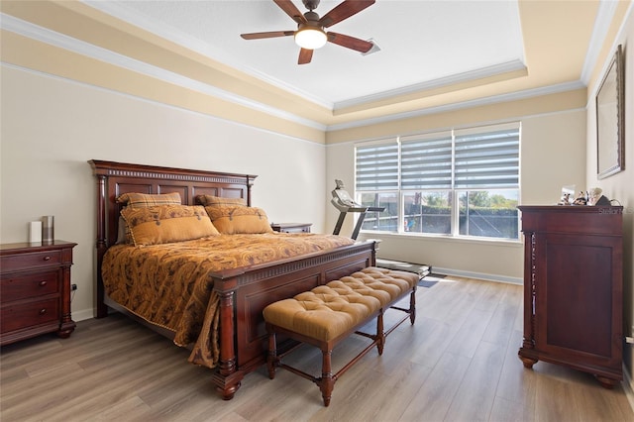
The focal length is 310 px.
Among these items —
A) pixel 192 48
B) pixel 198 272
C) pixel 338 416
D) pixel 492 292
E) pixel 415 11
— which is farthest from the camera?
pixel 492 292

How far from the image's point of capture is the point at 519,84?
4.06 m

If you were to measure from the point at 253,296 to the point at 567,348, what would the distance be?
2.12m

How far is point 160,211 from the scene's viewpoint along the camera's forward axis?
3.11 metres

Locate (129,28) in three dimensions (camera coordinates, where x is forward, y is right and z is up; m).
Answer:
(2.87, -1.74, 1.70)

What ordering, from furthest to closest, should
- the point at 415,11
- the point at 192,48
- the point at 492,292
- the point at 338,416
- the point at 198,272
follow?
the point at 492,292, the point at 192,48, the point at 415,11, the point at 198,272, the point at 338,416

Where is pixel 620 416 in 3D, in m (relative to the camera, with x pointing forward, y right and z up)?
(1.67, 1.65, -1.11)

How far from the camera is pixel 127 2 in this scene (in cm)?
266

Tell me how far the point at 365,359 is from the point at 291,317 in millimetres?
798

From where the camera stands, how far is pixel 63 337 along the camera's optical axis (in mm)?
2652

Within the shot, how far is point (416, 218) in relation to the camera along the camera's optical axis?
541cm

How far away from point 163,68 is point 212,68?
22.1 inches

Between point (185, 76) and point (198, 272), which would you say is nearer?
point (198, 272)

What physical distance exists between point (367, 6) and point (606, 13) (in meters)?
1.96

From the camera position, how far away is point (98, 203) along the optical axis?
3.18 m

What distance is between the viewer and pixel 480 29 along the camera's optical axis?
3.10 m

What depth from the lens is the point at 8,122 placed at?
2.71 metres

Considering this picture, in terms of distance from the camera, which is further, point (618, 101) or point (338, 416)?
point (618, 101)

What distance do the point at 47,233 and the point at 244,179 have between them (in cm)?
238

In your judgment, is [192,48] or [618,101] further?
[192,48]

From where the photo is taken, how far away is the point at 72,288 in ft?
9.99

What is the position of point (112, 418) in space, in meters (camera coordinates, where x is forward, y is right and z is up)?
(1.68, -1.11, -1.13)

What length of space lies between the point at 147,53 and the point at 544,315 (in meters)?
4.27
